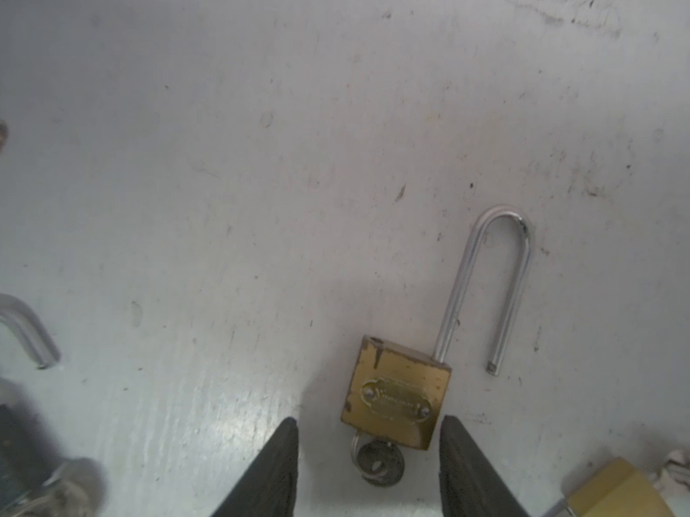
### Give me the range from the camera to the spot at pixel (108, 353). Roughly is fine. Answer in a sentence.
The spot at pixel (108, 353) lies at roughly 106 mm from the camera.

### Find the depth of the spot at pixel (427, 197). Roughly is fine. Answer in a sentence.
The distance between the lens and the spot at pixel (427, 197) is 101 mm.

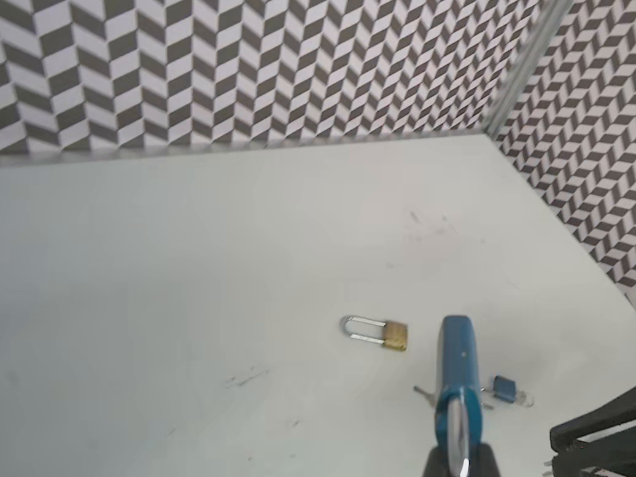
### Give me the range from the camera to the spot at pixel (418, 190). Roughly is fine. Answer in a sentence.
The spot at pixel (418, 190) lies at roughly 642 mm from the camera.

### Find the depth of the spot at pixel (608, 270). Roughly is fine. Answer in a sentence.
The distance between the lens and the spot at pixel (608, 270) is 661 mm.

